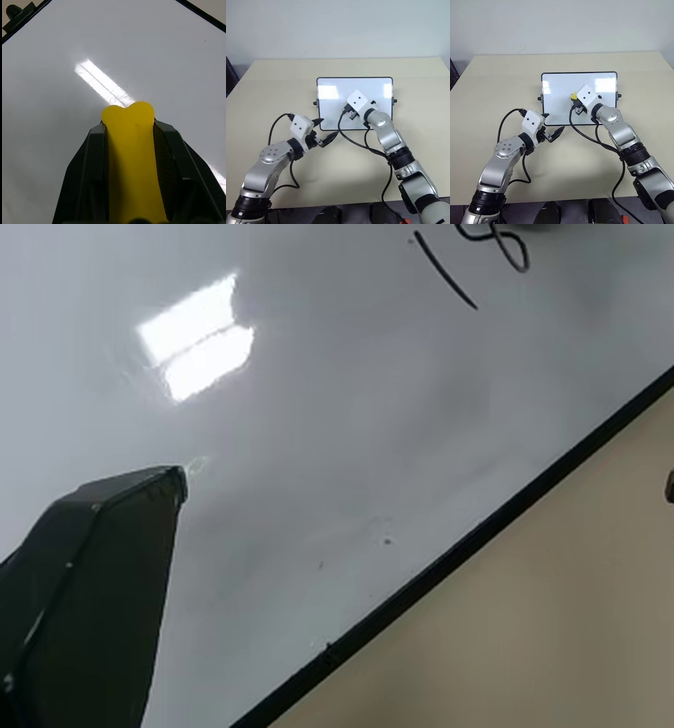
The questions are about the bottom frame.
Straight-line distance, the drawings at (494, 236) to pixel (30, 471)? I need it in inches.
5.2 inches
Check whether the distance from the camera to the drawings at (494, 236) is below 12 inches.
Yes
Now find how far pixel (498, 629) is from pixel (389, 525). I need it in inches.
1.6 inches
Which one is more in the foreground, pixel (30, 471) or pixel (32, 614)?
Pixel (32, 614)
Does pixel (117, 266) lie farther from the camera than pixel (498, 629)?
No
